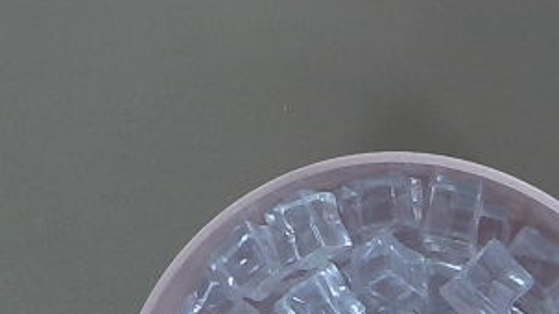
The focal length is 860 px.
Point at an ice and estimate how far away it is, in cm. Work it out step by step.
Location: (486, 290)
Endpoints: (466, 264), (508, 310)
Size in the image = sqrt((508 - 466)^2 + (310 - 264)^2) = 62 px
Actual size: about 2.2 cm
Distance from the camera = focal length * actual size / size in the image = 860 * 2.2 / 62 = 30.5 cm
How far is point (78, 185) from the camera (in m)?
0.402
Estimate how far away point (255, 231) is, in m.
0.311
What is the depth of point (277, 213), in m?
0.312
